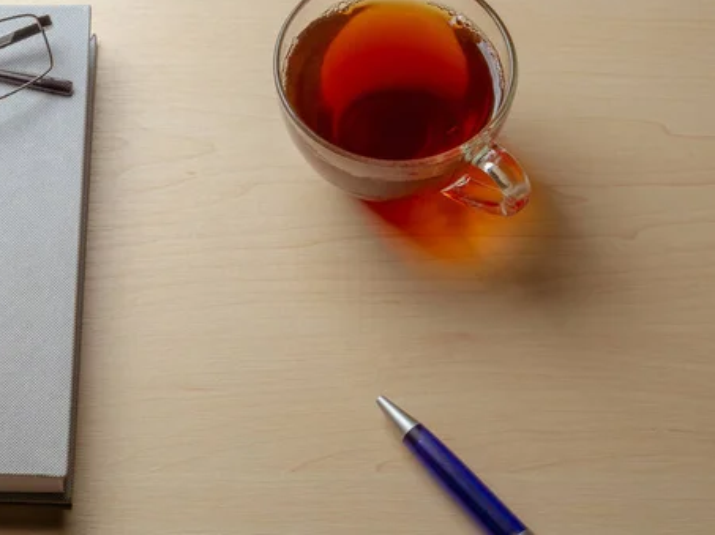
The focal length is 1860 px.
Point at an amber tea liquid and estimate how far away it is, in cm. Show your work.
Pixel: (393, 79)
Opposite edges: (286, 73), (499, 84)
Size in the image = √((499 − 286)² + (84 − 73)²) = 213 px
True size ≈ 7.9 cm
Depth = focal length × true size / size in the image = 1860 × 7.9 / 213 = 69.0 cm
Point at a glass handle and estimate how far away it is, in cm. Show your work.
Pixel: (499, 187)
Opposite edges: (442, 191), (527, 179)
Size in the image = √((527 − 442)² + (191 − 179)²) = 86 px
True size ≈ 3.1 cm
Depth = focal length × true size / size in the image = 1860 × 3.1 / 86 = 67.0 cm
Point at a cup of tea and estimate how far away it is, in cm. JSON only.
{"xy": [401, 87], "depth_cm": 69.3}
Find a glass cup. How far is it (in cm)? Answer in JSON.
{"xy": [417, 175], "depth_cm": 65.9}
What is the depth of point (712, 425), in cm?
66.6
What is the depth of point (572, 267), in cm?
69.3
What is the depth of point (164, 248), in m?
0.696
